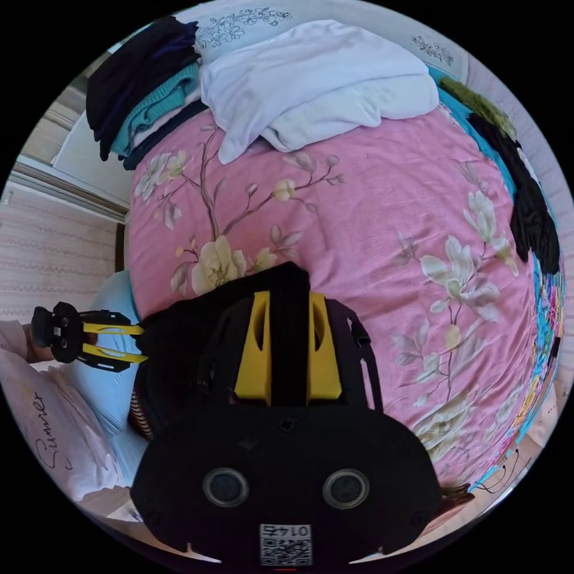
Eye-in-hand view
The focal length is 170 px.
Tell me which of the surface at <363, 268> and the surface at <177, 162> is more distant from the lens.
surface at <177, 162>
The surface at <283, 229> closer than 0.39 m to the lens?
yes
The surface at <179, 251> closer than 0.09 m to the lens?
no
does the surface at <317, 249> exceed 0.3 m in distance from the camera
no
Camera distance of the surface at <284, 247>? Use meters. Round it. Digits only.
0.17
